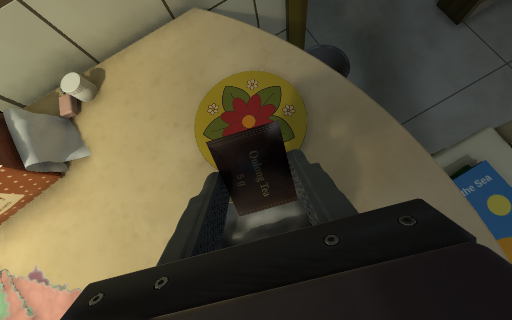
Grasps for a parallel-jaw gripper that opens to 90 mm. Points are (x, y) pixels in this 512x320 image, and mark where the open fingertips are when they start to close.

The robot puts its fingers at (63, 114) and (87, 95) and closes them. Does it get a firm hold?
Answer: No

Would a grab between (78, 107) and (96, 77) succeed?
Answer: Yes

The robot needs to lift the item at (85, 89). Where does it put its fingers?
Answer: [[72, 100], [97, 82]]

